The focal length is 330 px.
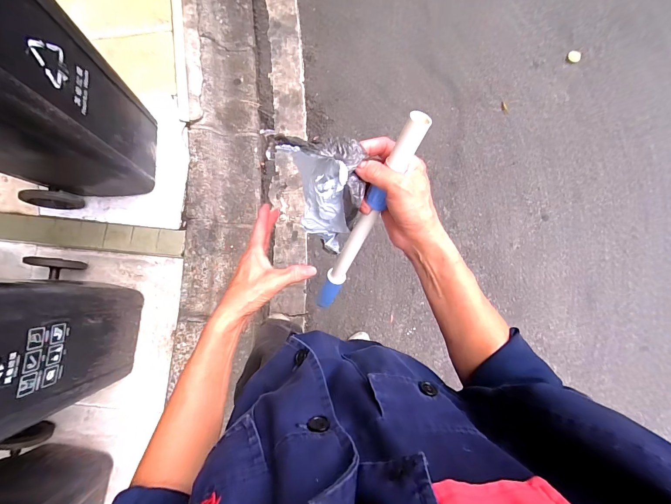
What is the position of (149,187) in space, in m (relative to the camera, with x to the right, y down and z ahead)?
(-0.723, -0.250, 1.267)

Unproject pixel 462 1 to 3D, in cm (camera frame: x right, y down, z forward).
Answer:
(55.0, -108.7, 141.5)

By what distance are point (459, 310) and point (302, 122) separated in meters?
1.289

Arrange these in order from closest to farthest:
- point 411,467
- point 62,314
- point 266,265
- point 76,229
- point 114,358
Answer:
1. point 411,467
2. point 266,265
3. point 62,314
4. point 114,358
5. point 76,229

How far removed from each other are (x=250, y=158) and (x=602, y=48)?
1.570m

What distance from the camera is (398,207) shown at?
31.6 centimetres

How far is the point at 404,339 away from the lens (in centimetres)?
132.7

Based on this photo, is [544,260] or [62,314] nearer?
[62,314]

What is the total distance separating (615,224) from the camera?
4.439ft

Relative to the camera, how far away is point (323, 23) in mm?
1443

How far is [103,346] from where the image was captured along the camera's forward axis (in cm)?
106.6

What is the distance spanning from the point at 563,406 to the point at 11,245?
6.000 feet

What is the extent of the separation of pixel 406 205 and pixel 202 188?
119.8 cm

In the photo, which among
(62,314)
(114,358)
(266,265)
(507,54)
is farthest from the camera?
(507,54)

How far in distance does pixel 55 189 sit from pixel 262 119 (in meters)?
0.820

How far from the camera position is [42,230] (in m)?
1.293

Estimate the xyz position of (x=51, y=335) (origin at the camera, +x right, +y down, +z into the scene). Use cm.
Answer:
(-72.9, 21.5, 83.6)

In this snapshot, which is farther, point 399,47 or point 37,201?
point 399,47

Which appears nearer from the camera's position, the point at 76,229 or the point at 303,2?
the point at 76,229

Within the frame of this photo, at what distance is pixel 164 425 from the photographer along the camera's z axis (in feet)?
1.065

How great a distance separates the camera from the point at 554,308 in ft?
4.445

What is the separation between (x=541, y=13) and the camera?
140.6 cm

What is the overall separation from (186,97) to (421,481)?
4.968 ft
